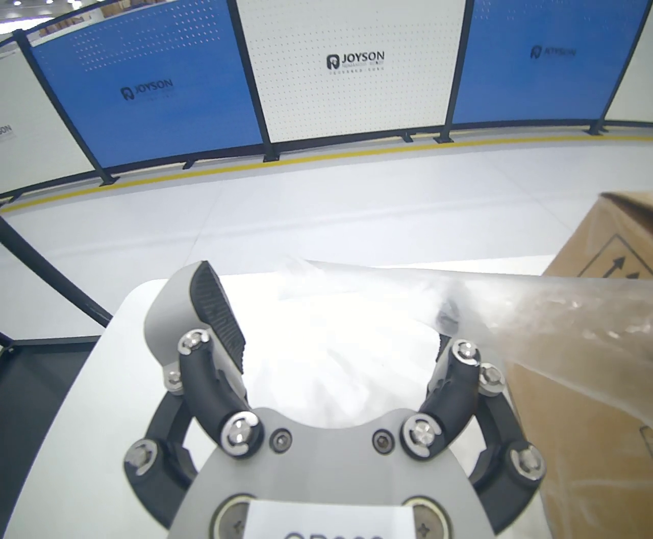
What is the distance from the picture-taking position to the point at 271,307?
0.286m

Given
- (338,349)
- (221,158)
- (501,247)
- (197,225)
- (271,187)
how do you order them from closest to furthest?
(338,349) → (501,247) → (197,225) → (271,187) → (221,158)

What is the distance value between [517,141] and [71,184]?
3.875 metres

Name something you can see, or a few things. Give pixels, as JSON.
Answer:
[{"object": "box", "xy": [612, 235]}]

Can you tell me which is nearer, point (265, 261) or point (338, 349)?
point (338, 349)

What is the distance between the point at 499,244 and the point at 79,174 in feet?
10.097

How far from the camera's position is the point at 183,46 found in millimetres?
1437

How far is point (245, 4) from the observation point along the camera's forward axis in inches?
52.97

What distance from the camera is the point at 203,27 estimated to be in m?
1.384

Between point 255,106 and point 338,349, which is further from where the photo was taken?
point 255,106

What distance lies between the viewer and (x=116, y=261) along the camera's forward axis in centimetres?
126.6

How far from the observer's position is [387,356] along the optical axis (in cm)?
23.7

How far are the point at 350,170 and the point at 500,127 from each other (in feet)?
4.894

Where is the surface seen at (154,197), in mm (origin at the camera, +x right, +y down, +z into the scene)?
(-1300, -528, 1722)

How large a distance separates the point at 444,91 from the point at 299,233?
1638 mm

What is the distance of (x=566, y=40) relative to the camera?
1.526 m

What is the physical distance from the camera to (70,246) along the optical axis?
1.389m

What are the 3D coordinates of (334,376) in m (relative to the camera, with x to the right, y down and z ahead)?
(0.003, 0.101, 0.227)
